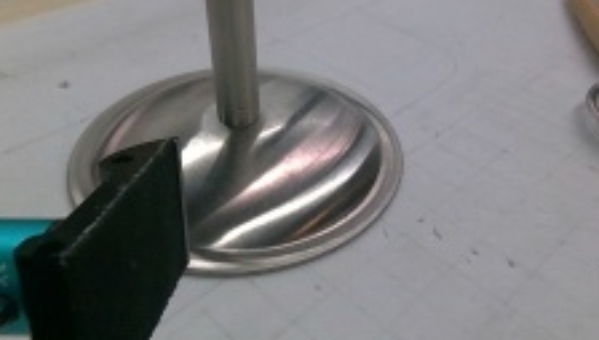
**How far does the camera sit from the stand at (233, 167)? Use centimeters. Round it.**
Close to 25cm.

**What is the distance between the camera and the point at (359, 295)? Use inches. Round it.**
8in, roughly.

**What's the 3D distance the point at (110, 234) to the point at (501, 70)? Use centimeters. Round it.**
Straight line: 30cm.

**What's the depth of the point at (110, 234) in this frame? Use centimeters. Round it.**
The camera is 8cm from the point at (110, 234).

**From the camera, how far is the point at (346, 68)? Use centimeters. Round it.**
Around 33cm.

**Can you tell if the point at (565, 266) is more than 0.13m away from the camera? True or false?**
true

